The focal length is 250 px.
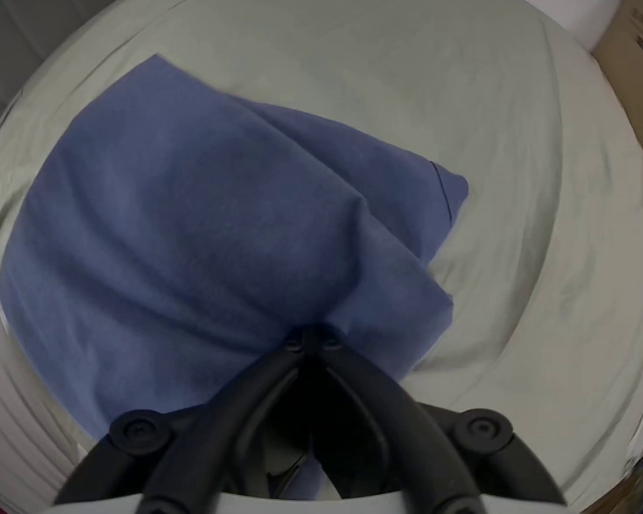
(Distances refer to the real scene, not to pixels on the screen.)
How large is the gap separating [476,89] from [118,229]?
0.269 m

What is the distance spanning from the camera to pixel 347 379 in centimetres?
7.4

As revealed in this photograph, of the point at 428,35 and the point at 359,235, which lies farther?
the point at 428,35

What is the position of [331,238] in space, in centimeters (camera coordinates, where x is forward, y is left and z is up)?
(11.6, -0.5, 0.8)

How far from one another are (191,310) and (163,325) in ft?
0.066

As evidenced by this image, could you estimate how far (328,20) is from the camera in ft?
0.493

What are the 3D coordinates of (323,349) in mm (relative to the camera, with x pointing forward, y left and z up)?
(90, -1, -35)

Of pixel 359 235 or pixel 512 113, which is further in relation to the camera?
pixel 512 113

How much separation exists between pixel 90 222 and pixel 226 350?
0.118 meters

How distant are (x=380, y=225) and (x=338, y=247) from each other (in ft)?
0.074

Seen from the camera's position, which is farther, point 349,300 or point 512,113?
point 512,113

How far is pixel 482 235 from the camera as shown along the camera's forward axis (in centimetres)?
12.1

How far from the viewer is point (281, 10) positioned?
155 millimetres

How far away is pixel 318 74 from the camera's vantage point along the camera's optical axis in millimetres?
135

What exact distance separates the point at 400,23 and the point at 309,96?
145 mm

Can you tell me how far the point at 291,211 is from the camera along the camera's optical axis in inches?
4.59

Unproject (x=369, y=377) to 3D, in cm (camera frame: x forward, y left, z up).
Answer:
(7.3, -1.5, -3.9)

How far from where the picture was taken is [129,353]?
0.355ft

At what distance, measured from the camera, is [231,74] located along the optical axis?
0.444ft

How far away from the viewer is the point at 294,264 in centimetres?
11.7

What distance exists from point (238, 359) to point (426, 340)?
92 millimetres
